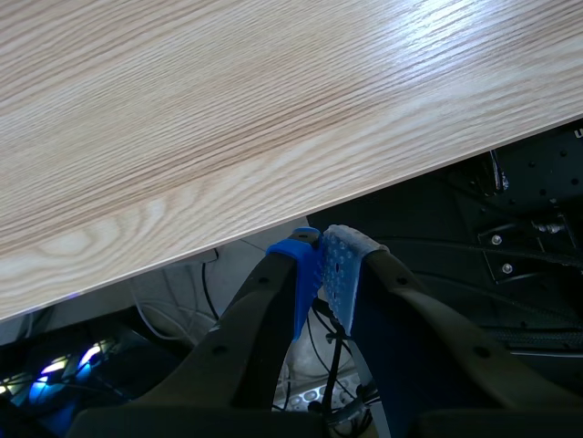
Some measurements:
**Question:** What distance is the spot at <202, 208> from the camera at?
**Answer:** 191 mm

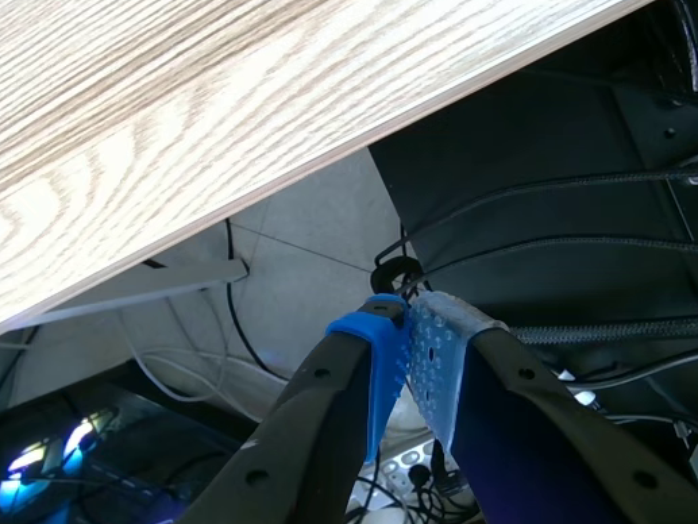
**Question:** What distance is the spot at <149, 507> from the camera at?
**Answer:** 736 mm

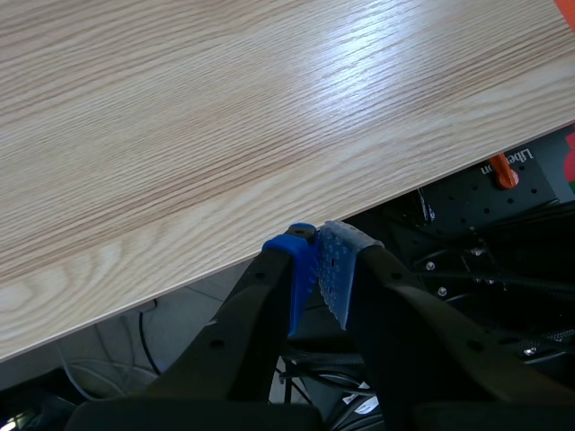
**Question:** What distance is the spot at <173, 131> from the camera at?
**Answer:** 194 mm

